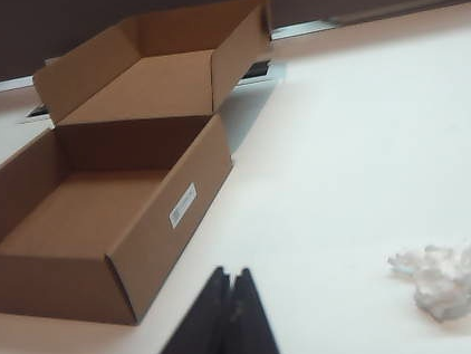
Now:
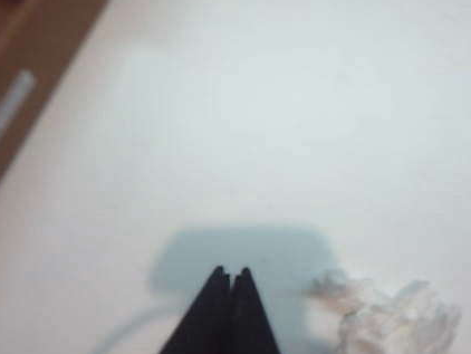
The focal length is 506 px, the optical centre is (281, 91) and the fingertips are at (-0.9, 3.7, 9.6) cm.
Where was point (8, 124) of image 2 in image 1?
[185, 216]
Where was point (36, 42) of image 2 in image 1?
[198, 170]
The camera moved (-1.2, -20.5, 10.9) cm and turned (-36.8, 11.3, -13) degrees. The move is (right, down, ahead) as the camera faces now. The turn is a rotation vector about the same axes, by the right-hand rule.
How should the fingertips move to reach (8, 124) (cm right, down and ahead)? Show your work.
Match in image 1: (185, 216)
Lens distortion: small
Without the rotation = (185, 216) rotated by (36.8, -11.3, 13) degrees = (74, -167)
Parallax in y = -167 − 124 = -291 px
Pixels from centre = -167 − 91 = -258 px
Depth = (focal length × move down − pixels from centre × move ahead) / parallax = (506 × (-20.5) − (-258) × 10.9) / (-291) = (-10373 − (-2812.2)) / (-291) = -7560.8 / (-291) = 26.0 cm
Right of the camera ≈ -13.8 cm
Down from the camera ≈ 1.7 cm
From the fingertips = (right, down, depth) − fingertips = (-13.8, 1.7, 26.0) − (-0.9, 3.7, 9.6) = (-12.9, -2.0, 16.4) cm
Between the fingers? no
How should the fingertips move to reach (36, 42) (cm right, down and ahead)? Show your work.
Match in image 1: (198, 170)
Lens distortion: small
Without the rotation = (198, 170) rotated by (36.8, -11.3, 13) degrees = (92, -222)
Parallax in y = -222 − 42 = -264 px
Pixels from centre = -222 − 91 = -313 px
Depth = (focal length × move down − pixels from centre × move ahead) / parallax = (506 × (-20.5) − (-313) × 10.9) / (-264) = (-10373 − (-3411.7)) / (-264) = -6961.3 / (-264) = 26.4 cm
Right of the camera = (x − centre x) × depth / focal length = (36 − 281) × 26.4 / 506 = -12.8 cm
Down from the camera = (y − centre y) × depth / focal length = (42 − 91) × 26.4 / 506 = -2.6 cm
From the fingertips = (right, down, depth) − fingertips = (-12.8, -2.6, 26.4) − (-0.9, 3.7, 9.6) = (-11.9, -6.3, 16.8) cm
Between the fingers? no
